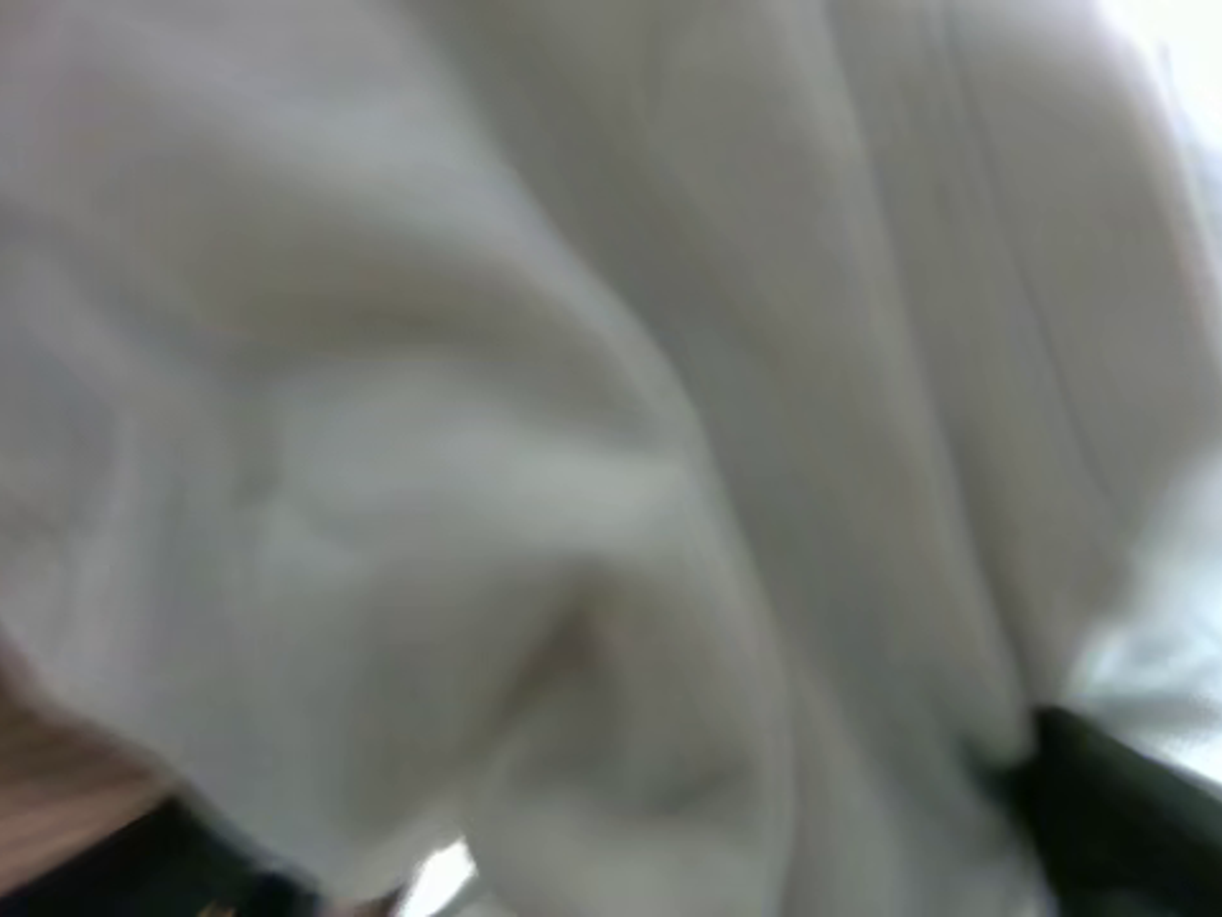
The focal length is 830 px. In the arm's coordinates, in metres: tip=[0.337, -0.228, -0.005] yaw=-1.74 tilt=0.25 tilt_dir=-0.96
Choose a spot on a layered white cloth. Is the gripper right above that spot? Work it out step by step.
Layered white cloth: pixel (563, 419)
Going straight down, the gripper lands at: (678, 752)
Error right in the image ~ -0.012 m
Error up in the image ~ 0.040 m
Image right, in the arm's axes = (cos(yaw), sin(yaw)) = (cos(-1.74), sin(-1.74)) = (-0.168, -0.986)
Image up, in the arm's axes = (-sin(yaw), cos(yaw)) = (0.986, -0.168)
Move = error right * image right + error up * image up = -0.012 * (-0.168, -0.986) + 0.040 * (0.986, -0.168) = (0.041, 0.005) m
Target = tip + move = (0.337, -0.228) + (0.041, 0.005) = (0.378, -0.223) m
Length of the move = sqrt(0.041**2 + 0.005**2) = 0.041 m
Lined up (within 0.02 m)? 0.041 >= 0.02, so no
